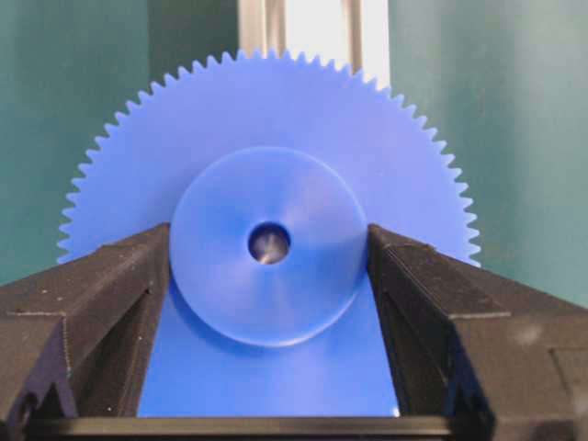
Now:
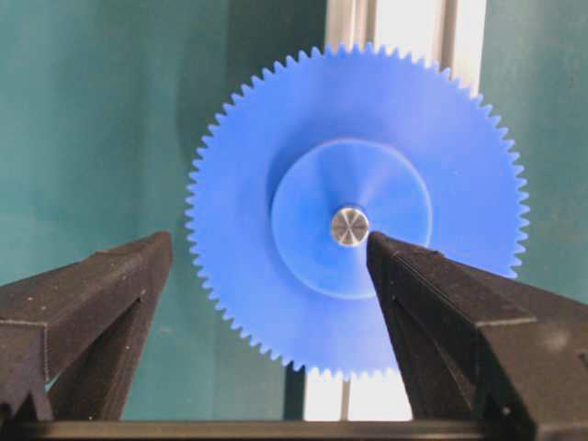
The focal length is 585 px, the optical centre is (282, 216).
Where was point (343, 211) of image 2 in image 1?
moved
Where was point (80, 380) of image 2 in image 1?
on the gripper
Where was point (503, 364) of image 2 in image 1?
on the gripper
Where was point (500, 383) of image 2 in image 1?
on the gripper
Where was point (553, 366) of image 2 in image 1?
on the gripper
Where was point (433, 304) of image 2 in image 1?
on the gripper
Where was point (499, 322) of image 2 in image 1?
on the gripper
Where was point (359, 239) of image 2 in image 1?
moved
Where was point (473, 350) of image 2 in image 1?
on the gripper
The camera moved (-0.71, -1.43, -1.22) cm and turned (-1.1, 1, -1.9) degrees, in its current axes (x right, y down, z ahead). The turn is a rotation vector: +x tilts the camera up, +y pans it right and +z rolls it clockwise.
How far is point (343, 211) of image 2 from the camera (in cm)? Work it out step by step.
In image 1: it moved, so can't triangulate
Estimated depth ≈ 15.9 cm
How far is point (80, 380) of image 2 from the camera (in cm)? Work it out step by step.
In image 1: it moves with the camera, so can't triangulate
Estimated depth ≈ 12.7 cm
